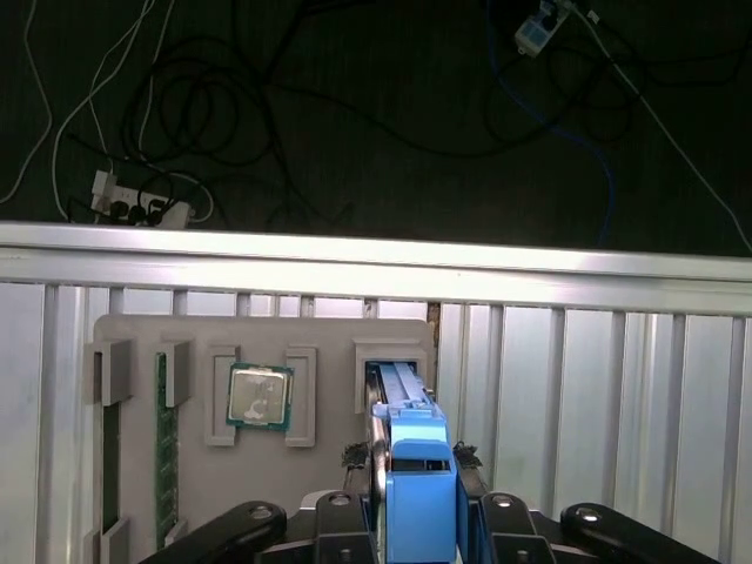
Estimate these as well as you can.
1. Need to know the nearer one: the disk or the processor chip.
The disk.
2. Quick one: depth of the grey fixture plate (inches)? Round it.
11 inches.
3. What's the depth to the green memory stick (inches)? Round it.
10 inches.
